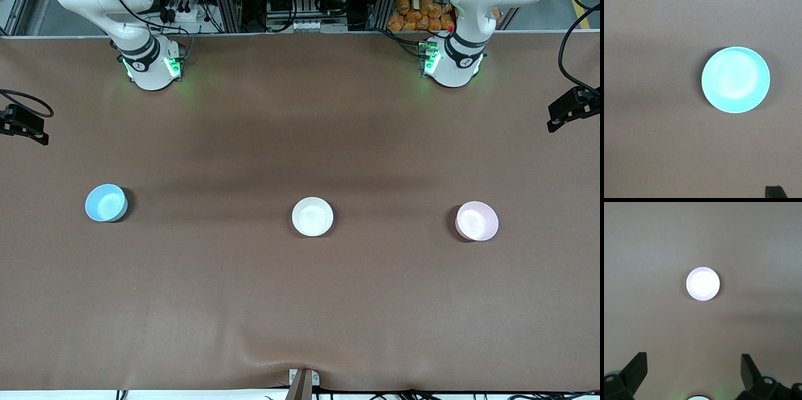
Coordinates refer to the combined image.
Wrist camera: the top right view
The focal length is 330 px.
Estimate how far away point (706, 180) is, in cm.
65.4
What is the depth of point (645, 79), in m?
0.614
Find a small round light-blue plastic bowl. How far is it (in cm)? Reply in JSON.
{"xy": [736, 80], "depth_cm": 60.9}
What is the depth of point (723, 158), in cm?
64.4
